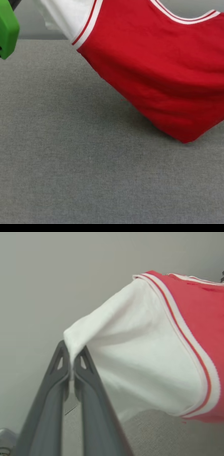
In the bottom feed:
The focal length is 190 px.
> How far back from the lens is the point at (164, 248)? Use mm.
about 627 millimetres
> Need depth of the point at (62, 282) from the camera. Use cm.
about 47.7 centimetres
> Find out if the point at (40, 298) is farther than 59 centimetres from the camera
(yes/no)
no
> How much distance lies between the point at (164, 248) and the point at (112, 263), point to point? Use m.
about 0.197 metres
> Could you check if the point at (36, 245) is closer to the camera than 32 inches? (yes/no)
yes
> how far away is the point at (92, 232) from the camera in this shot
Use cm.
about 45.7 centimetres
